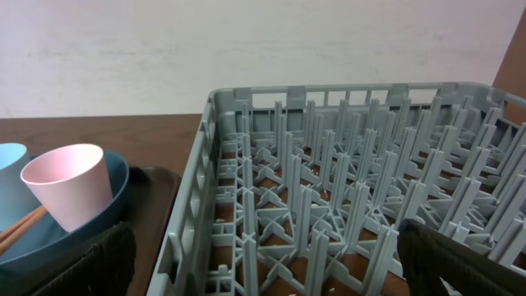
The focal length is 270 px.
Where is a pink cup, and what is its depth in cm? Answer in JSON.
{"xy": [77, 183], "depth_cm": 26.5}
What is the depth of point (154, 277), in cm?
15.6
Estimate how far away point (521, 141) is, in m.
0.35
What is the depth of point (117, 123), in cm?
57.1
